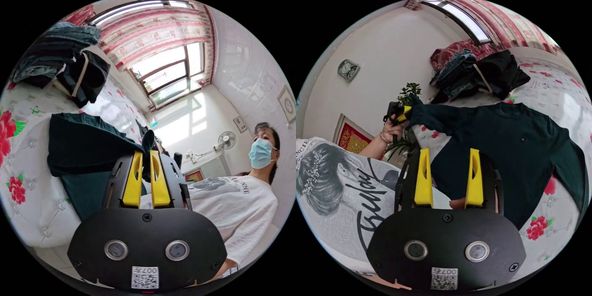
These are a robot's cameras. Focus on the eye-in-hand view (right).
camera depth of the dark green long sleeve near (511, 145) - 0.25 meters.
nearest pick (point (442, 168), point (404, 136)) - Point (442, 168).
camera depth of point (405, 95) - 0.76 meters.
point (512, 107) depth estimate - 0.31 meters.
